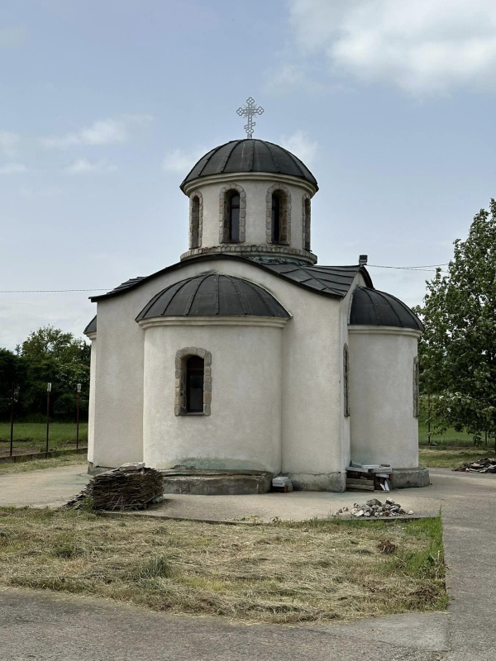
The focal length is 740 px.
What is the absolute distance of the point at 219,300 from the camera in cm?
1531

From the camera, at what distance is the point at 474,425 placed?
24312 mm

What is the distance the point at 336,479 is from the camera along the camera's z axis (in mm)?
15227

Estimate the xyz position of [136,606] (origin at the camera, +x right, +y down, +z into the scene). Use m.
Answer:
(-1.00, 2.47, 6.60)

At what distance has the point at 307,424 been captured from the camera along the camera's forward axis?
51.1ft

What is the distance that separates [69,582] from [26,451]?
58.5ft

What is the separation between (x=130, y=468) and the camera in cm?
1243

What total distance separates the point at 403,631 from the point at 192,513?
629 centimetres

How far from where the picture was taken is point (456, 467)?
72.9ft

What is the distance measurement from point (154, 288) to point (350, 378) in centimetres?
506

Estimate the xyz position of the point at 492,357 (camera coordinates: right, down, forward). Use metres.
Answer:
(8.19, 0.90, 24.70)

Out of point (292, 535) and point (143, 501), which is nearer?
point (292, 535)

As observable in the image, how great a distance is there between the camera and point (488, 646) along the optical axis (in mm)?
5555

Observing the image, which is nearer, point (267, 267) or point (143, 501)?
point (143, 501)

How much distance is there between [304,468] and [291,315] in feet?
10.8

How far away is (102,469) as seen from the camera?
17.3 m

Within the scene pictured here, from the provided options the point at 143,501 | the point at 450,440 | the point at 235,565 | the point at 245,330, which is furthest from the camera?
the point at 450,440

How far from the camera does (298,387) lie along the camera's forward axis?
15.7 m

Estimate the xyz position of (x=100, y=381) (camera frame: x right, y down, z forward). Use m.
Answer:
(-3.50, 1.21, 17.48)

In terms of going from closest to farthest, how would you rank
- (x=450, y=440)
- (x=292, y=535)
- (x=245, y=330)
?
(x=292, y=535) → (x=245, y=330) → (x=450, y=440)

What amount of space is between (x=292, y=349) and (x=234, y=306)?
164cm

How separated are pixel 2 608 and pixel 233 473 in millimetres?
8584
